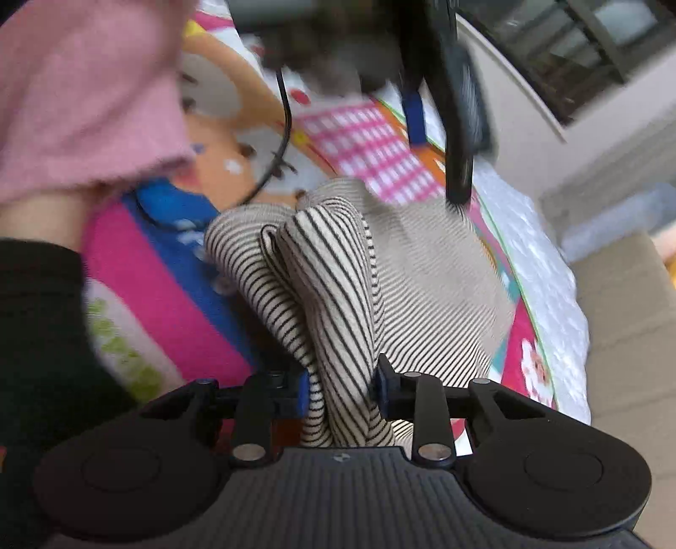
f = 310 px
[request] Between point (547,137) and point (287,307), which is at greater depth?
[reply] point (547,137)
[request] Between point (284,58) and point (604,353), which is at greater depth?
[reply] point (604,353)
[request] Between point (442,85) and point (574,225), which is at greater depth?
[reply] point (574,225)
